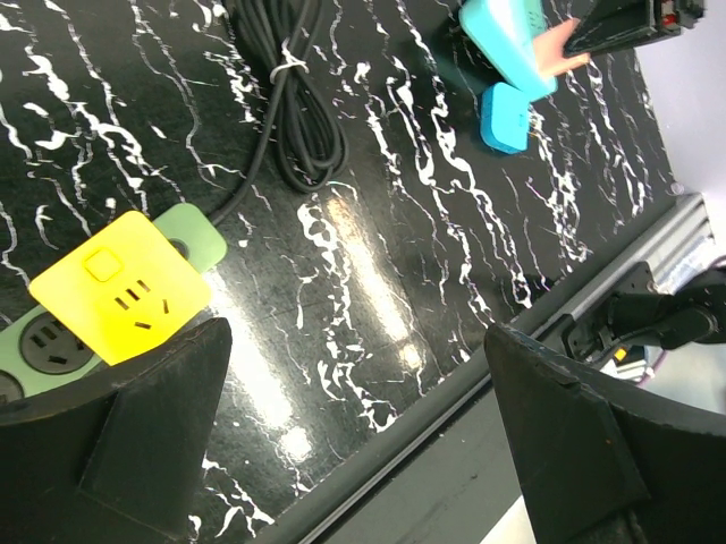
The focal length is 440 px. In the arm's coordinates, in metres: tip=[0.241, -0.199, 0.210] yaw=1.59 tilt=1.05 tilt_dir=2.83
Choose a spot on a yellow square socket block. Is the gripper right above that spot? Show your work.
Yellow square socket block: pixel (125, 289)
Where the gripper would land: (223, 324)
Gap right in the image ≈ -0.068 m
Gap up in the image ≈ 0.017 m
Image right, in the arm's axes = (cos(yaw), sin(yaw)) = (cos(1.59), sin(1.59)) = (-0.019, 1.000)
Image up, in the arm's axes = (-sin(yaw), cos(yaw)) = (-1.000, -0.019)
Move = gap right × image right + gap up × image up = -0.068 × (-0.019, 1.000) + 0.017 × (-1.000, -0.019) = (-0.016, -0.068) m
Goal = tip + move = (0.241, -0.199) + (-0.016, -0.068) = (0.225, -0.267) m
Distance to move = √((-0.016)² + (-0.068)²) = 0.070 m
Lined up (within 0.02 m)? 0.070 ≥ 0.02, so no
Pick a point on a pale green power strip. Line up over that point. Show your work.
Pale green power strip: pixel (183, 223)
Where the gripper would land: (223, 324)
Gap right in the image ≈ -0.036 m
Gap up in the image ≈ 0.065 m
Image right, in the arm's axes = (cos(yaw), sin(yaw)) = (cos(1.59), sin(1.59)) = (-0.019, 1.000)
Image up, in the arm's axes = (-sin(yaw), cos(yaw)) = (-1.000, -0.019)
Move = gap right × image right + gap up × image up = -0.036 × (-0.019, 1.000) + 0.065 × (-1.000, -0.019) = (-0.064, -0.037) m
Goal = tip + move = (0.241, -0.199) + (-0.064, -0.037) = (0.177, -0.236) m
Distance to move = √((-0.064)² + (-0.037)²) = 0.074 m
Lined up before moving (within 0.02 m)? 0.074 ≥ 0.02, so no
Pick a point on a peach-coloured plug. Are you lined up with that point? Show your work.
Peach-coloured plug: pixel (553, 65)
Where the gripper would land: (223, 324)
Gap right in the image ≈ 0.299 m
Gap up in the image ≈ 0.263 m
Image right, in the arm's axes = (cos(yaw), sin(yaw)) = (cos(1.59), sin(1.59)) = (-0.019, 1.000)
Image up, in the arm's axes = (-sin(yaw), cos(yaw)) = (-1.000, -0.019)
Move = gap right × image right + gap up × image up = 0.299 × (-0.019, 1.000) + 0.263 × (-1.000, -0.019) = (-0.269, 0.294) m
Goal = tip + move = (0.241, -0.199) + (-0.269, 0.294) = (-0.028, 0.095) m
Distance to move = √((-0.269)² + 0.294²) = 0.398 m
Lined up (within 0.02 m)? 0.398 ≥ 0.02, so no
